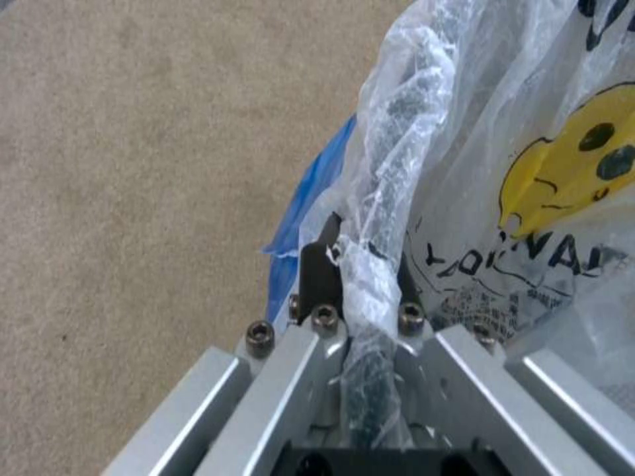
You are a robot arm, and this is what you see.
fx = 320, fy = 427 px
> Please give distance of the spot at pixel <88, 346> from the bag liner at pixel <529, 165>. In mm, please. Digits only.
424
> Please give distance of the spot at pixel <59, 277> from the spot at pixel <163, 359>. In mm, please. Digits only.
143
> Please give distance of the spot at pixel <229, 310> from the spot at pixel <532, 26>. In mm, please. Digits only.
343
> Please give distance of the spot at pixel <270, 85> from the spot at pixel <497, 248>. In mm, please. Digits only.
388
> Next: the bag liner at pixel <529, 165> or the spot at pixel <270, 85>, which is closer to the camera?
bag liner at pixel <529, 165>
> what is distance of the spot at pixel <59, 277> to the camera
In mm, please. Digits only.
365
